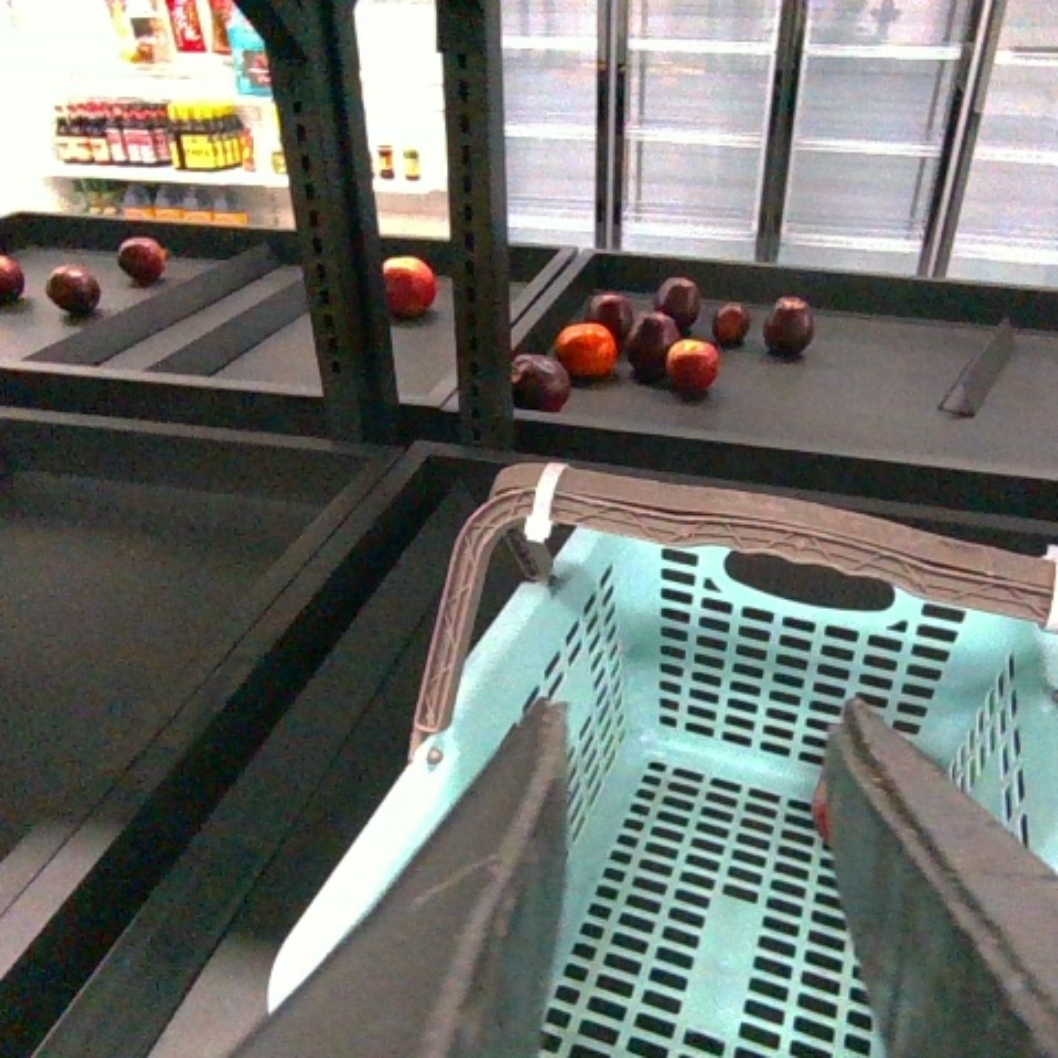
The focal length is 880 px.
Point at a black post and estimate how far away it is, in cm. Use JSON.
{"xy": [486, 292], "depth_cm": 83.7}
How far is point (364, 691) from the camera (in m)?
0.669
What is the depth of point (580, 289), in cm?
150.5
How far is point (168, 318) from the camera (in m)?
1.496
